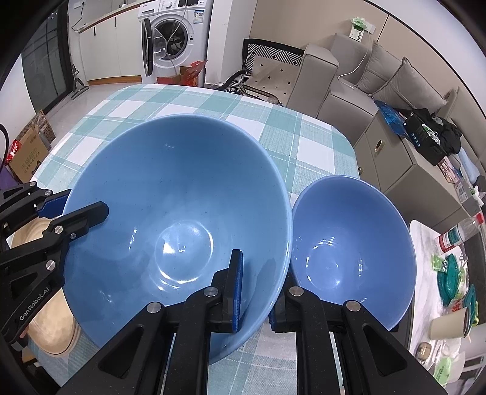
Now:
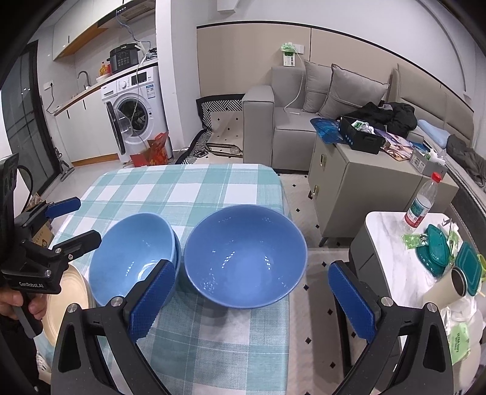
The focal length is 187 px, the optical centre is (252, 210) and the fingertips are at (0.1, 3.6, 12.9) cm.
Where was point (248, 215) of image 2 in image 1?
[353, 193]
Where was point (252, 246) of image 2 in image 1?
[348, 238]
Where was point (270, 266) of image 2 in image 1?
[363, 270]
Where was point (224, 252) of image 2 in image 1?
[314, 237]
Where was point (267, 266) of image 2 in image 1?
[358, 269]
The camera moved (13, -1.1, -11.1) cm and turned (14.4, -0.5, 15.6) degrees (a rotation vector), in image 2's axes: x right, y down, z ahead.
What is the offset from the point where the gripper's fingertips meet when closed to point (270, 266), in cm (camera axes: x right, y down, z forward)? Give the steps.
Same point in image 1: (363, 270)
Lens distortion: too large to triangulate
Depth by eye ≈ 28.9 cm
Right of the camera ≈ 3.0 cm
Down from the camera ≈ 9.0 cm
From the fingertips = (right, down, depth) − fingertips = (3.0, 9.0, 28.9) − (0.1, 3.6, 12.9) = (2.9, 5.4, 16.0) cm
Between the fingers? no
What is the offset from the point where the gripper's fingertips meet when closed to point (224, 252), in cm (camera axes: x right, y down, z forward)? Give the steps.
Same point in image 1: (314, 237)
Lens distortion: small
Without the rotation = (314, 237) rotated by (-14.4, 0.5, -15.6) degrees = (331, 268)
Parallax in x = 331 − 224 = 107 px
Pixels from centre = 331 − 252 = 79 px
Depth = (focal length × move right − pixels from centre × move ahead) / parallax = (187 × 13 − 79 × (-11.1)) / 107 = (2431 − (-876.9)) / 107 = 3307.9 / 107 = 30.9 cm
Right of the camera ≈ -4.7 cm
Down from the camera ≈ 7.2 cm
From the fingertips = (right, down, depth) − fingertips = (-4.7, 7.2, 30.9) − (0.1, 3.6, 12.9) = (-4.8, 3.6, 18.0) cm
Between the fingers? no
